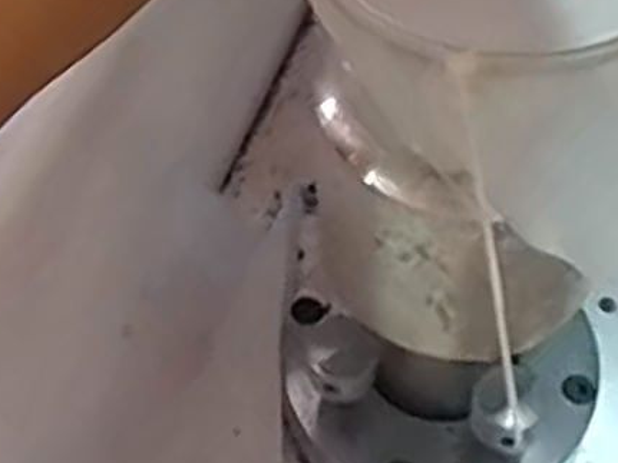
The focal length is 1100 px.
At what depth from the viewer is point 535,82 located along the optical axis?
0.28m

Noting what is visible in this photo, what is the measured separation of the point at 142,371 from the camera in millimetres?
534

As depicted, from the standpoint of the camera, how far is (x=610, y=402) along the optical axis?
0.54 m

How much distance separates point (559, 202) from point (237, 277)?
1.035ft

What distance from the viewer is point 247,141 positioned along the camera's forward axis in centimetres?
63.3

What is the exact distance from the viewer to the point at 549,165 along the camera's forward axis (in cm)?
27.9

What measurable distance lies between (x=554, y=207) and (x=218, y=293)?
0.31 metres

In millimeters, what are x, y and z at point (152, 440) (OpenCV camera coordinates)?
(-72, 95, 518)

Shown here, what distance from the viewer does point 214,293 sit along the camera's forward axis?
56.5cm

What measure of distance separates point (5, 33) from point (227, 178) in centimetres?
35.7

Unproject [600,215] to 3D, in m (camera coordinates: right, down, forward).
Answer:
(0.073, -0.004, 0.279)

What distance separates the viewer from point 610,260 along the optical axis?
277mm

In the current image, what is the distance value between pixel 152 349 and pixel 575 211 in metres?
0.30

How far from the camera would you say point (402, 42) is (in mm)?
283

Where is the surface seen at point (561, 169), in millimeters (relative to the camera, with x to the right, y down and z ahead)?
(64, -16, 279)

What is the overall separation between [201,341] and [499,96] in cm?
31.1

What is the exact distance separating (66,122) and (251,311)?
200 millimetres

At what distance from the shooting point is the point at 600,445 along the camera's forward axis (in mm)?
519
